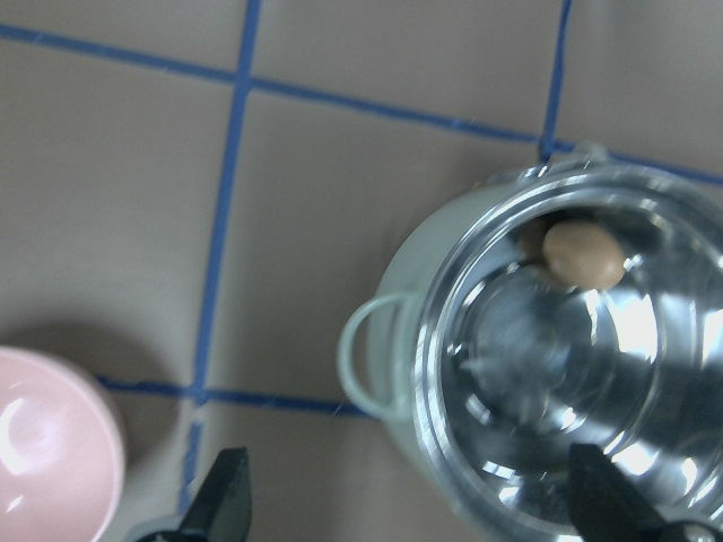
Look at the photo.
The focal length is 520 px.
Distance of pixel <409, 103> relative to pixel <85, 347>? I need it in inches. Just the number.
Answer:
11.8
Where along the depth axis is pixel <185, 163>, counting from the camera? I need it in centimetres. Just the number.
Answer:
38.2
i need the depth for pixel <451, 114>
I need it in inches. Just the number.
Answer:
16.3
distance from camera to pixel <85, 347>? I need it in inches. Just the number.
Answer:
14.7
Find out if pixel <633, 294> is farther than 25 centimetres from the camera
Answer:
yep
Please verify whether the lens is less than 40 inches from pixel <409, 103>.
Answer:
yep
